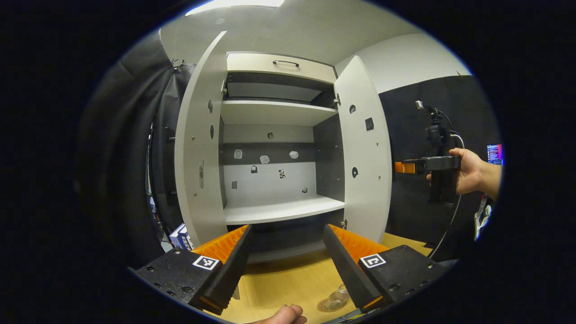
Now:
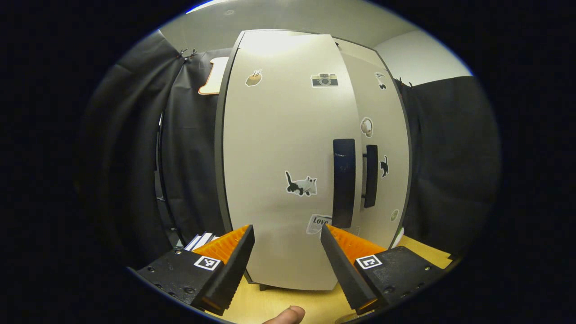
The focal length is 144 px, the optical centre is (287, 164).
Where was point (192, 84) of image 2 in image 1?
[179, 94]
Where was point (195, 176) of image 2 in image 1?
hidden
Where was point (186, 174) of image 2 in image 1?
[172, 173]
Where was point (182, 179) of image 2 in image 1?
[168, 177]
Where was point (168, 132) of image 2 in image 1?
[157, 136]
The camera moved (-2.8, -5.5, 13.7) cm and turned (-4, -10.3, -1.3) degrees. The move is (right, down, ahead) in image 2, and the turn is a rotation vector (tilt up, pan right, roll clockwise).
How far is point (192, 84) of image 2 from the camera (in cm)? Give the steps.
Match in image 1: (179, 94)
Lens distortion: too large to triangulate
Depth ~ 51.3 cm
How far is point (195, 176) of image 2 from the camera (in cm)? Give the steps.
Match in image 1: hidden, so can't triangulate
Depth ~ 56.5 cm
